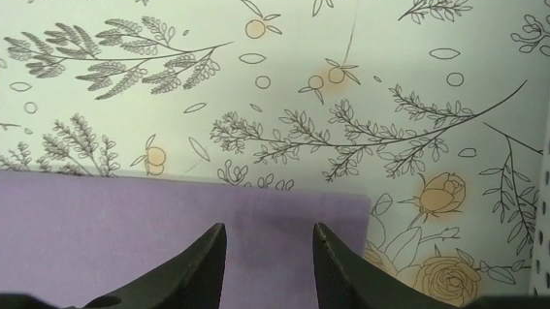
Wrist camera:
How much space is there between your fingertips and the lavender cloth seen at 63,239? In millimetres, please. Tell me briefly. It measures 114 mm.
